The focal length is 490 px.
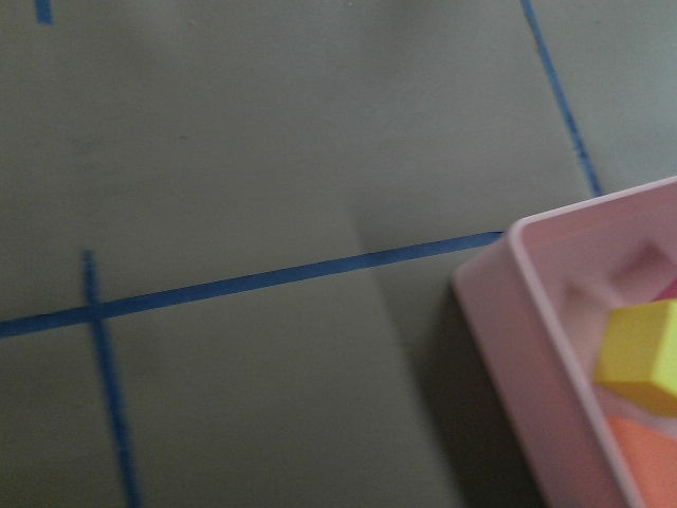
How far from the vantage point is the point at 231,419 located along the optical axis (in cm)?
31.0

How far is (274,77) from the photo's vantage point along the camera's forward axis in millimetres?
372

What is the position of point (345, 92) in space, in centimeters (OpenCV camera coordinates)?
(0.5, -12.8, 38.2)

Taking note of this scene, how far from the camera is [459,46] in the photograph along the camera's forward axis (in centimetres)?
41.6

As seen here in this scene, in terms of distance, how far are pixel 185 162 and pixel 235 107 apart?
56 mm

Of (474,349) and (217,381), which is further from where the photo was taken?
(474,349)

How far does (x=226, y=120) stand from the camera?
1.168 feet

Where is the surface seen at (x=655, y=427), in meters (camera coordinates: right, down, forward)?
(0.236, 0.127, 0.366)

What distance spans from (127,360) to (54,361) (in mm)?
42

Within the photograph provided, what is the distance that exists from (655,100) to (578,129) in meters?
0.095

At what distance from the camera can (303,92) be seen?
0.374 metres

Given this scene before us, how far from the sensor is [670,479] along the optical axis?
0.356 m

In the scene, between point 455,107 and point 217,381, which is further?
point 455,107

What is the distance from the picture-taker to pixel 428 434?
332 millimetres

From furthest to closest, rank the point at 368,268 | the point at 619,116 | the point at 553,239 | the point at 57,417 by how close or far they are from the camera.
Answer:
the point at 619,116, the point at 553,239, the point at 368,268, the point at 57,417

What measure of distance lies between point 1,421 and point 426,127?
34.9 cm

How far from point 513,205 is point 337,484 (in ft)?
0.799

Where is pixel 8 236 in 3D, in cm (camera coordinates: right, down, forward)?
(-20.8, -1.3, 30.9)

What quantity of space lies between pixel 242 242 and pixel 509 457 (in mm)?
236

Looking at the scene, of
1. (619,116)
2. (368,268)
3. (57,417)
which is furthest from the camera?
(619,116)

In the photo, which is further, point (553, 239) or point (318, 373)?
point (553, 239)

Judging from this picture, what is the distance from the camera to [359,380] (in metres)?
0.332

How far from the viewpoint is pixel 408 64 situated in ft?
1.315
